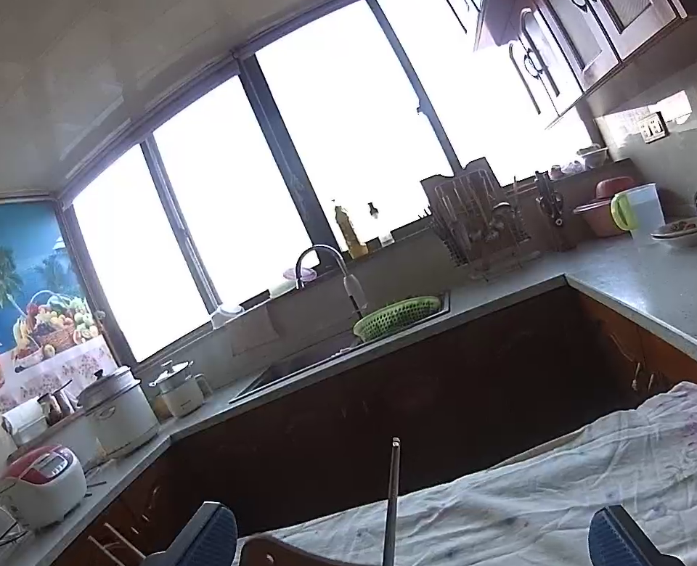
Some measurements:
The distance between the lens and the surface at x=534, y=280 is 119.9 cm.
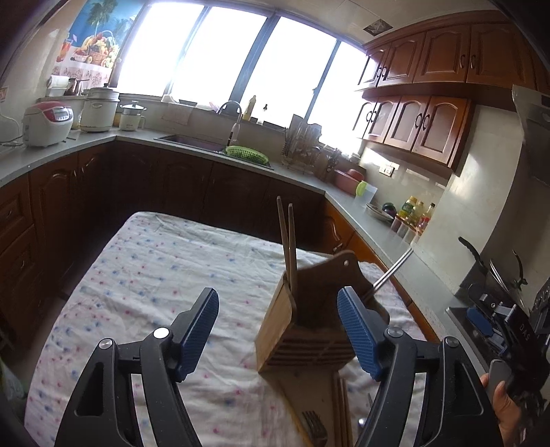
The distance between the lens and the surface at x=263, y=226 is 136.8 cm.
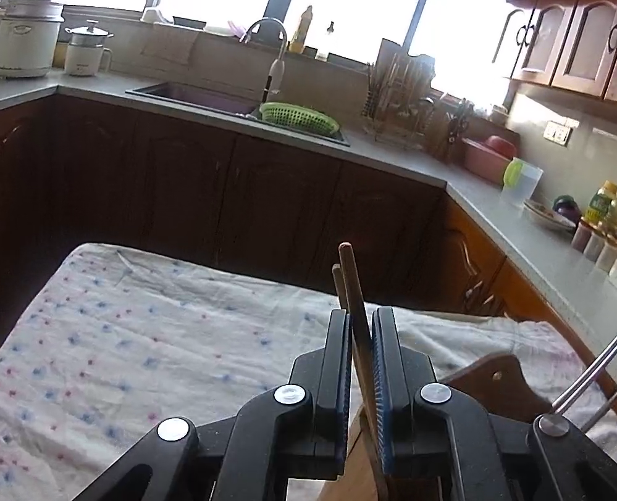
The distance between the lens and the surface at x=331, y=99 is 156.3 cm.
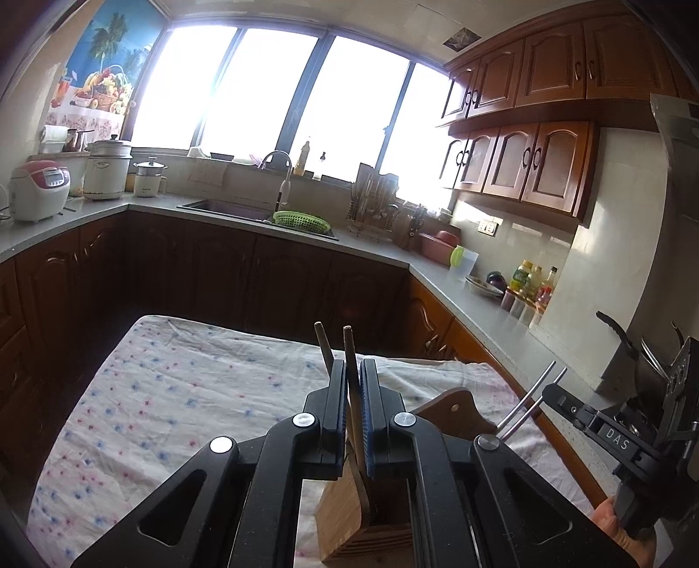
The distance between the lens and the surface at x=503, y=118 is 94.0 cm.
